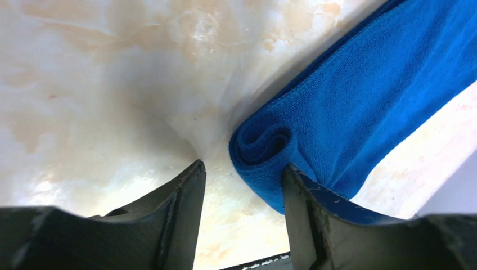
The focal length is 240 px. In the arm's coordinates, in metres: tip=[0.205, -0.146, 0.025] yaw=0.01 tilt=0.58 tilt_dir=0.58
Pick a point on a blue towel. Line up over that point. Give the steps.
Blue towel: at (398, 67)
Spot straight below the gripper: (242, 166)
Gap right in the picture ~ 0.132 m
Gap up in the picture ~ 0.043 m
Picture right, in the arm's axes = (cos(yaw), sin(yaw)) = (cos(0.01), sin(0.01)) = (1.000, 0.010)
Picture up, in the arm's axes = (-sin(yaw), cos(yaw)) = (-0.010, 1.000)
Move = gap right * picture right + gap up * picture up = 0.132 * (1.000, 0.010) + 0.043 * (-0.010, 1.000) = (0.132, 0.044) m
New position = tip + move = (0.205, -0.146) + (0.132, 0.044) = (0.337, -0.102) m
Length of the move = sqrt(0.132**2 + 0.044**2) = 0.139 m
Lined up before moving (within 0.02 m)? 0.139 >= 0.02, so no
